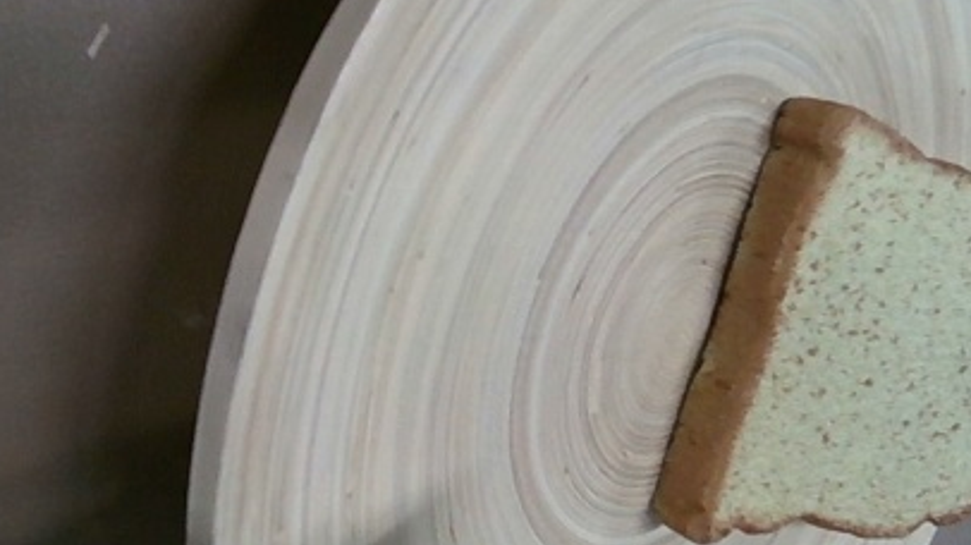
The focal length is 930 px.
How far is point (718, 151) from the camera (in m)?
0.223
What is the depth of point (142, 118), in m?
0.144
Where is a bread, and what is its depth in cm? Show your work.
Position in the image: (871, 378)
Opposite edges: (823, 525), (943, 164)
Apparent span = sqrt((943 - 823)^2 + (525 - 164)^2) = 380 px
Real span: about 10.4 cm
Distance from the camera = focal length * real span / apparent span = 930 * 10.4 / 380 = 25.5 cm
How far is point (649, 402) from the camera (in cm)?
23.5
